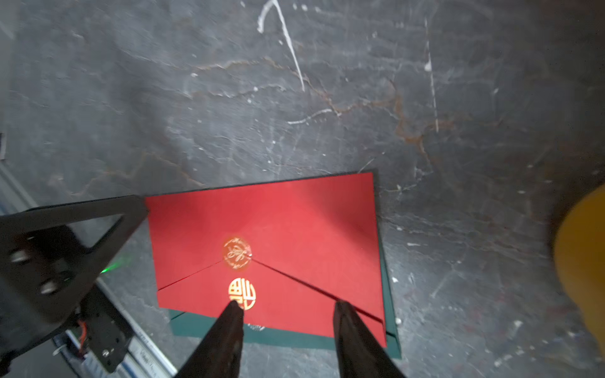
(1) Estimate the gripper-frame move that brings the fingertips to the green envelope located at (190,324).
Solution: Left: 10.2 cm, down: 11.9 cm and forward: 7.0 cm
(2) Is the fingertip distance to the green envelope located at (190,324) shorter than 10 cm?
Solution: No
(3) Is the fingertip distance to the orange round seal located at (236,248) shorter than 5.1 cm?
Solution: No
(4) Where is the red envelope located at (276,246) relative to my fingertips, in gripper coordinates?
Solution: Left: 1.3 cm, down: 2.4 cm and forward: 6.9 cm
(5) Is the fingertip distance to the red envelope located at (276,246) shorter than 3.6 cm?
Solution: No
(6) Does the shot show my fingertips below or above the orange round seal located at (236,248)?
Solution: Below
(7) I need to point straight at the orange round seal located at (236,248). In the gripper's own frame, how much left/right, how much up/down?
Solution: Left: 4.8 cm and down: 3.5 cm
